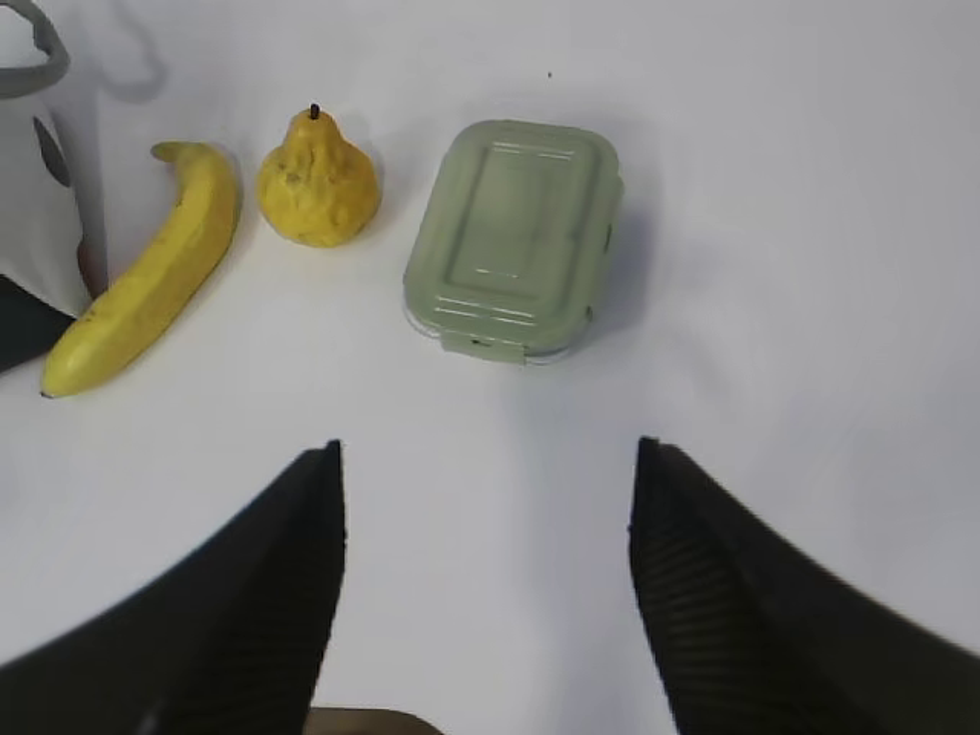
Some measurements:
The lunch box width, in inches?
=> 4.2
